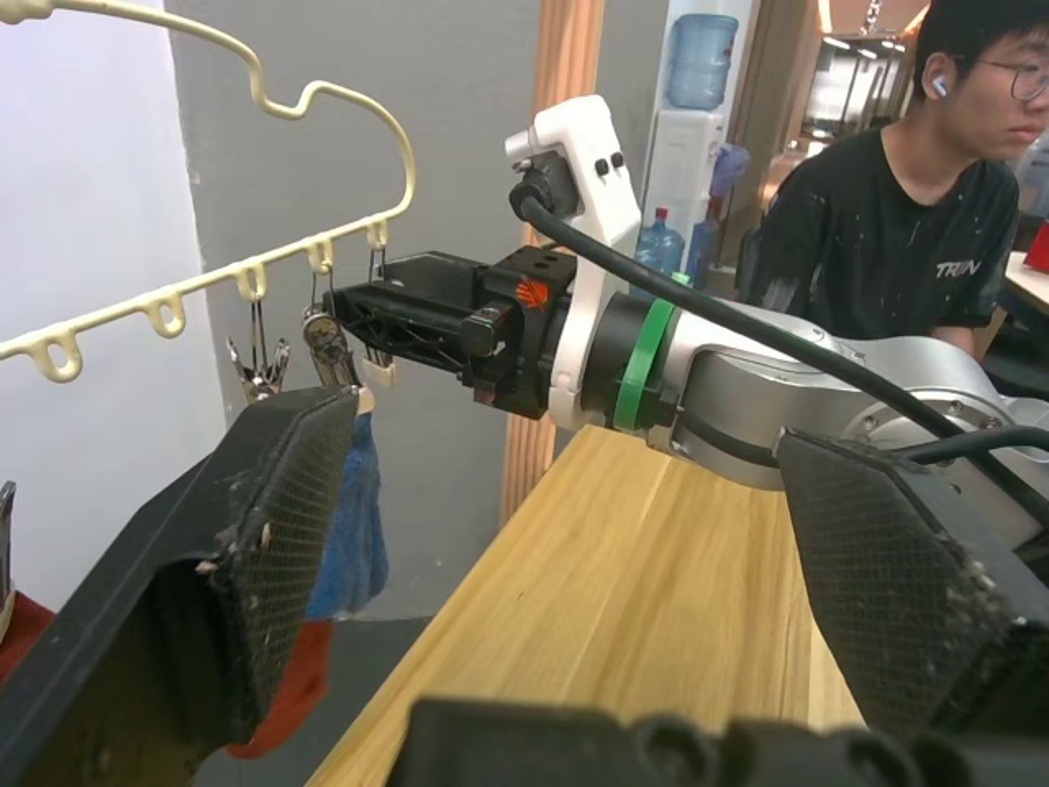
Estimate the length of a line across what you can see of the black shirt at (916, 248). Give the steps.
Physical span ≈ 38.4 cm
Edge pixels: (770, 210), (1003, 272)
Span in pixels = √((1003 − 770)² + (272 − 210)²) = 241 px
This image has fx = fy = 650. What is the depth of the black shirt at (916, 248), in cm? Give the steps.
Distance = focal length × physical span ÷ span in pixels = 650 × 38.4 ÷ 241 = 103.6 cm
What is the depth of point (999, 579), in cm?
6.4
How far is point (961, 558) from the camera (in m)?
0.067
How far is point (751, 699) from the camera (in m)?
0.375
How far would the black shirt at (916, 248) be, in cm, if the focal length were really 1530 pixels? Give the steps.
Distance = focal length × physical span ÷ span in pixels = 1530 × 38.4 ÷ 241 = 243.8 cm
